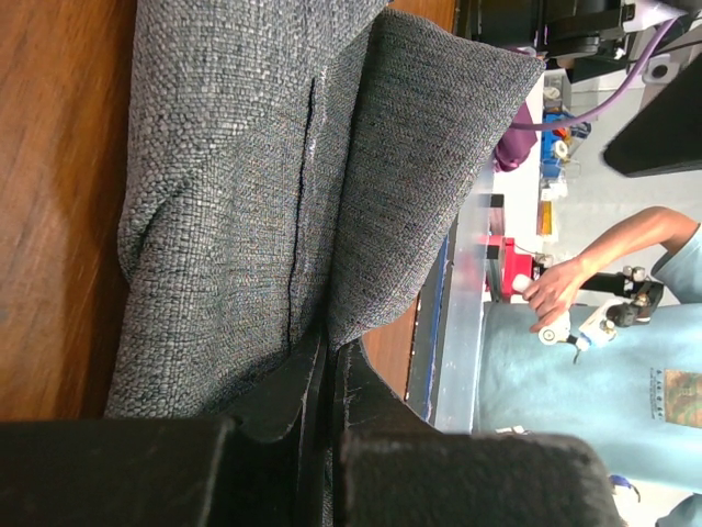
- Depth to the point at (101, 256), please. [inches] Leave out the unit.
= 3.0
- Using depth, how far is the point at (420, 414) from the point at (484, 107), in inches? Leave out the unit.
= 3.7
- Not the pixel distance, the real one: how far is the point at (18, 146) from the point at (226, 321), in inches? Leave out the unit.
= 2.0
